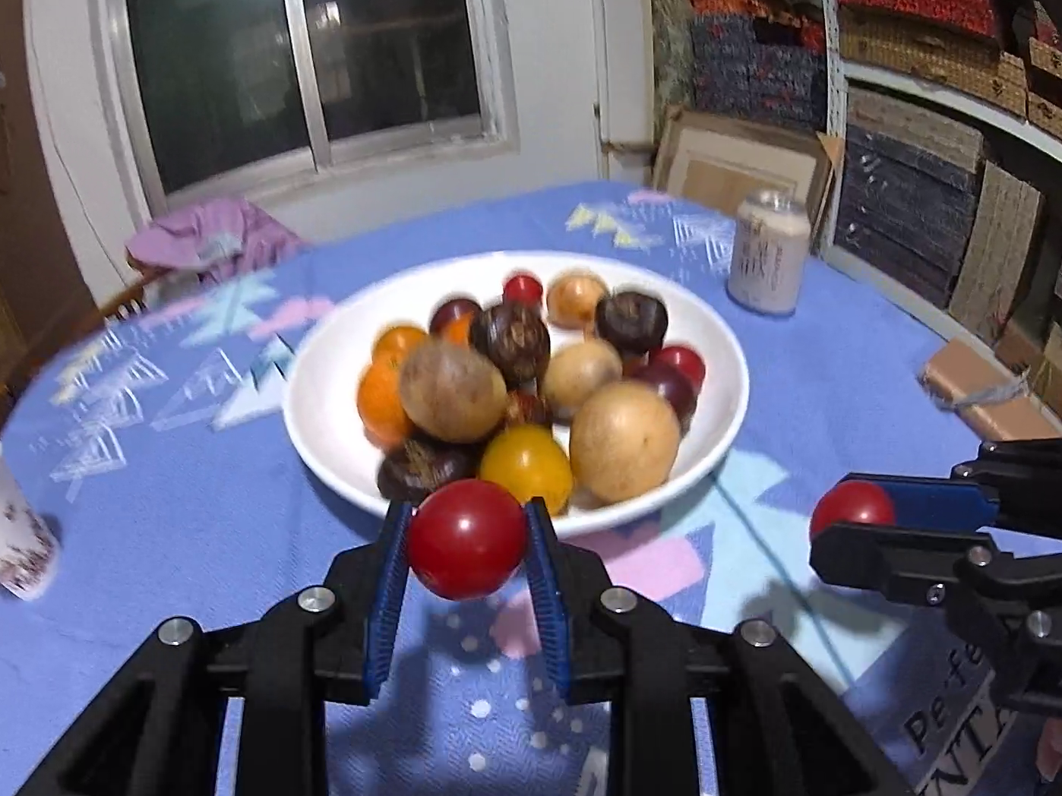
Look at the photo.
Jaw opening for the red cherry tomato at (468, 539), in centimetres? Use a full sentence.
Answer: The breadth of the red cherry tomato at (468, 539) is about 3.1 centimetres.
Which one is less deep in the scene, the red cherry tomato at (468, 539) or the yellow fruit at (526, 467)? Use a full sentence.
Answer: The red cherry tomato at (468, 539) and the yellow fruit at (526, 467) differ in depth, and the closer of them is the red cherry tomato.
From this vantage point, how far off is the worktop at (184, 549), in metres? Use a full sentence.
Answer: The worktop at (184, 549) has a depth from the camera of 0.201 metres.
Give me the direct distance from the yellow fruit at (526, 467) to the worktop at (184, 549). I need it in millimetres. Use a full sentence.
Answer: The 3D distance between the yellow fruit at (526, 467) and the worktop at (184, 549) comes to 179 millimetres.
